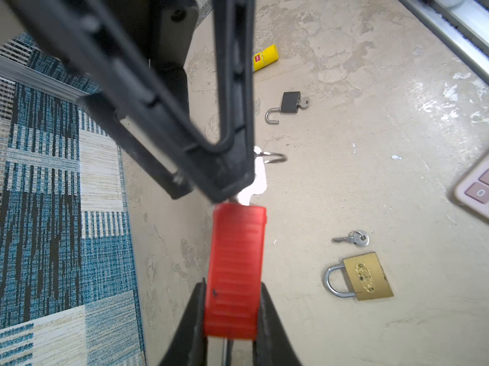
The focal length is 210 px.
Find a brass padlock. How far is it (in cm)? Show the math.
Pixel: (370, 285)
Edges: (327, 287), (384, 274)
Span in pixels = √((384 − 327)² + (287 − 274)²) = 58 px
Physical span ≈ 7.3 cm
Distance from the camera = focal length × physical span ÷ span in pixels = 210 × 7.3 ÷ 58 = 26.4 cm
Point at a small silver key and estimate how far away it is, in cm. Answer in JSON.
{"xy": [358, 237], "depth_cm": 27.7}
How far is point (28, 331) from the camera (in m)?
0.382
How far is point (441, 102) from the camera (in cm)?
25.3
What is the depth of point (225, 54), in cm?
5.6
